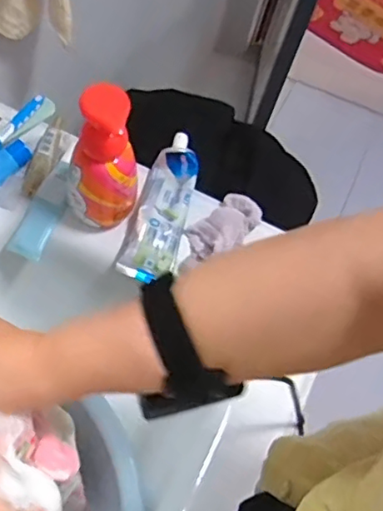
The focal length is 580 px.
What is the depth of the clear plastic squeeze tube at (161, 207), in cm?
62.8
